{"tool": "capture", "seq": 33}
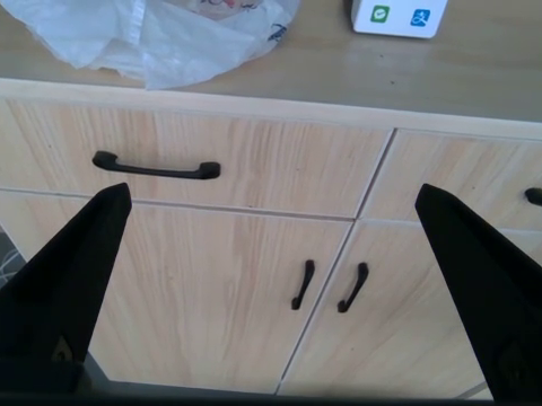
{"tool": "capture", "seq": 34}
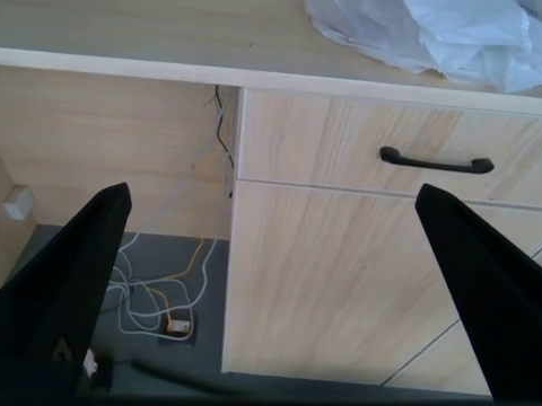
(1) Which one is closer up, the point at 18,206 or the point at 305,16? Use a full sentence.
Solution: Of the point at 18,206 and the point at 305,16, nearest the camera position is the point at 305,16.
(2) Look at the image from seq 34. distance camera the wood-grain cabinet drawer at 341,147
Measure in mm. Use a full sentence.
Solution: The wood-grain cabinet drawer at 341,147 lies at roughly 435 mm from the camera.
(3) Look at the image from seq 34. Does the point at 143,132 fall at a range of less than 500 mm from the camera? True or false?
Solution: False
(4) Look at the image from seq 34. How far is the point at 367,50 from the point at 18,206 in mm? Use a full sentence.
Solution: Between the point at 367,50 and the point at 18,206, the distance is 1129 mm.
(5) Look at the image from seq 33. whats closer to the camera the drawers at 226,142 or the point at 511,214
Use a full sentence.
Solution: When the drawers at 226,142 and the point at 511,214 are compared by distance to the camera, the closer is the drawers at 226,142.
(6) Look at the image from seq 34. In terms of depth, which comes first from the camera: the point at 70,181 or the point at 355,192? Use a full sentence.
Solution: From the camera's viewpoint, the closer of the point at 70,181 and the point at 355,192 is the point at 355,192.
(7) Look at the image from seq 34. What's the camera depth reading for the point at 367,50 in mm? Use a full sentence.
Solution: The point at 367,50 appears at a camera distance of 402 mm.
